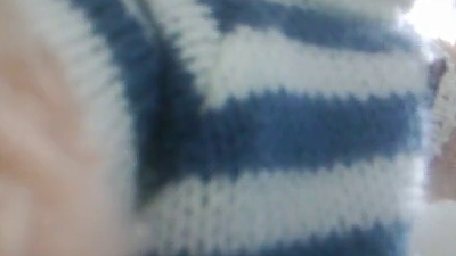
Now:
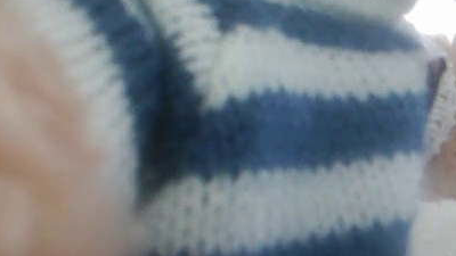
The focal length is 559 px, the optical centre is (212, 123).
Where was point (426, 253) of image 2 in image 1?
out of view
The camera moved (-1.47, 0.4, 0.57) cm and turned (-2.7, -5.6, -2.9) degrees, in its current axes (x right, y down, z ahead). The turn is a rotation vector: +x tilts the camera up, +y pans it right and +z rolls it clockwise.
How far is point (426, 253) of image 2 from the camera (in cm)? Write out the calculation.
In image 1: out of view, so can't triangulate
Depth by eye ~ 49.8 cm
